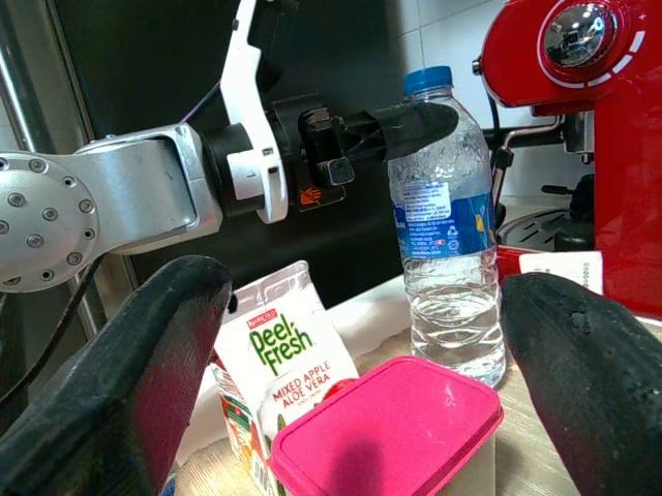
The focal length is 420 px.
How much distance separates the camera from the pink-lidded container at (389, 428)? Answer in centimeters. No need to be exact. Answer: About 18 cm
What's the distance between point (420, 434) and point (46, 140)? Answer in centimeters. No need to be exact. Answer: About 45 cm
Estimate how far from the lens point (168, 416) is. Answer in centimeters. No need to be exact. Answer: About 7 cm
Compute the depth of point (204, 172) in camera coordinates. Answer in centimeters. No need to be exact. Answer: About 20 cm
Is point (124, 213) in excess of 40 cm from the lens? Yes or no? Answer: No
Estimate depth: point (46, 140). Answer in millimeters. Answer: About 420 mm
